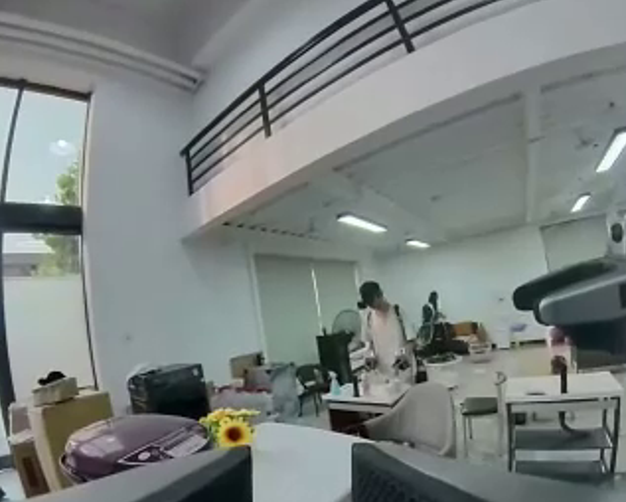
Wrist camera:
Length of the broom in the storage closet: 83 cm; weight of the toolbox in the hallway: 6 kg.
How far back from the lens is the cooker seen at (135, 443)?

Looks like 0.44 m.

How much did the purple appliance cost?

I can't tell its price from the photo.

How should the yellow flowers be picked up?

Gently, without crushing the petals

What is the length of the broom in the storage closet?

The broom in the storage closet is 83 cm long.

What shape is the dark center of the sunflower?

Round

